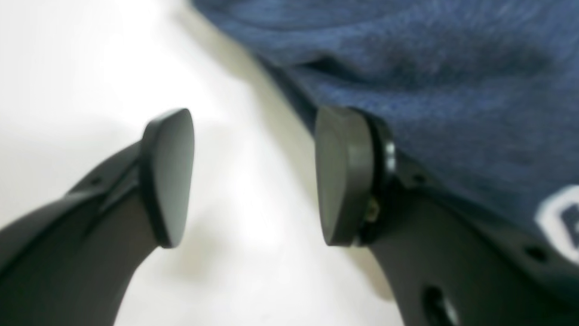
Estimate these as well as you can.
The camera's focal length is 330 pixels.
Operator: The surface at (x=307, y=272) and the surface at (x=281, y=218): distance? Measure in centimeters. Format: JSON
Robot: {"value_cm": 3.0}
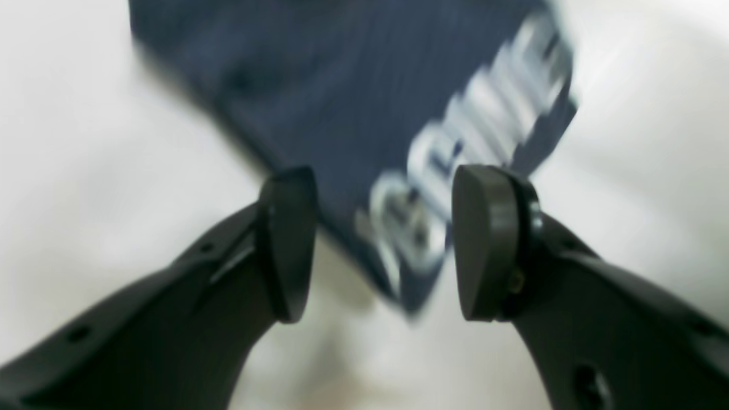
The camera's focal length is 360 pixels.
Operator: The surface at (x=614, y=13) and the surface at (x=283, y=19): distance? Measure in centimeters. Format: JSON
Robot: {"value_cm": 19.0}
